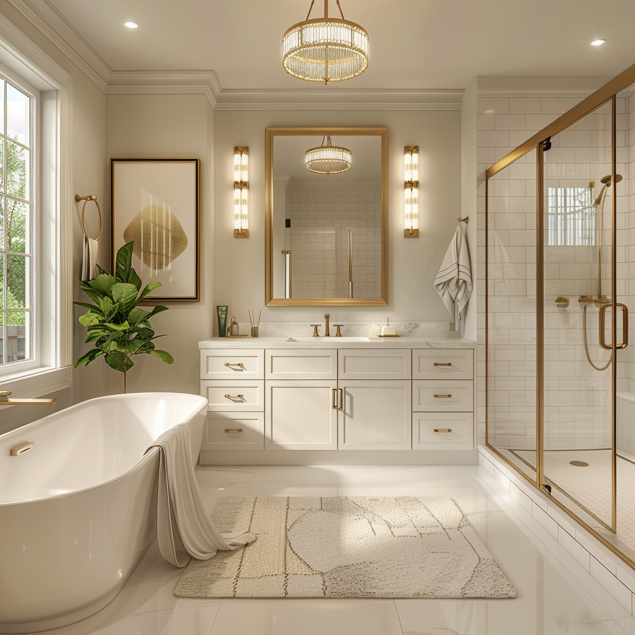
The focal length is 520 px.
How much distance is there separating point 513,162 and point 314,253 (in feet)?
5.14

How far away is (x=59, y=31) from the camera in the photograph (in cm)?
300

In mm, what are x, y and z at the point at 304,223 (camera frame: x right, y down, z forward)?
(-97, -723, 4000)

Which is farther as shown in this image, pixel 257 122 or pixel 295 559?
pixel 257 122

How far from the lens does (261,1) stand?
2798mm

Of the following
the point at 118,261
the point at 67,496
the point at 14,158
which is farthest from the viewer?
the point at 118,261

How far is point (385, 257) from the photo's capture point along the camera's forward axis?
159 inches

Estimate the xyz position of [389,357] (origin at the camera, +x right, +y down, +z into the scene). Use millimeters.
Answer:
(503, 277, 3620)

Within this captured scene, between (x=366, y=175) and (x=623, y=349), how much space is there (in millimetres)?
2468

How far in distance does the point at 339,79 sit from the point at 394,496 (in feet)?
7.72

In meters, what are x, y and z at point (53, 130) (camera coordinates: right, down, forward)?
(-1.60, -1.14, 3.14)

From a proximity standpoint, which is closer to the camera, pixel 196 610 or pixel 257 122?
pixel 196 610

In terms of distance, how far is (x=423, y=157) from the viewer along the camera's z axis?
405cm

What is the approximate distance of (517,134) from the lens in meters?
3.65

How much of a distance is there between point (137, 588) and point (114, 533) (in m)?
0.43

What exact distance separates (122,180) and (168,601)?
285 centimetres

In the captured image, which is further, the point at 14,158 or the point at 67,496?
the point at 14,158

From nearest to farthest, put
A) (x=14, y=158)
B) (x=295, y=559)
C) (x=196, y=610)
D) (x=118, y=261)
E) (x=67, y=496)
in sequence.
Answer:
(x=67, y=496), (x=196, y=610), (x=295, y=559), (x=14, y=158), (x=118, y=261)

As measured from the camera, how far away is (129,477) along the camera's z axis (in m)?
1.88

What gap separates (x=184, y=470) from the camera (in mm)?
2287

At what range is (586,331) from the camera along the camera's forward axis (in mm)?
2303

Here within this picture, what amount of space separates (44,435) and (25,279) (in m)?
1.09

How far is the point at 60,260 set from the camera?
3177mm
